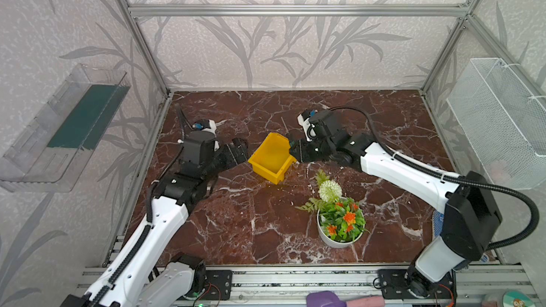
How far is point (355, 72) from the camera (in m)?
1.22
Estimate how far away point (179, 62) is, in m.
1.16
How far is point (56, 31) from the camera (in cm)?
68.9
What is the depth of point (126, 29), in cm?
98.6
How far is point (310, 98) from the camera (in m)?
1.22
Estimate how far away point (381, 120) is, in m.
1.13
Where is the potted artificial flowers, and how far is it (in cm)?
(341, 219), 68.5 cm
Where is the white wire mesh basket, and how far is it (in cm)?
(518, 141), 64.5 cm
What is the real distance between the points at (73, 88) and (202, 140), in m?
0.44
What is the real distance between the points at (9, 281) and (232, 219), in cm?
50.8
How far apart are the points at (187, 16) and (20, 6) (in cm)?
48.2
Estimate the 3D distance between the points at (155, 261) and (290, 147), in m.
0.46
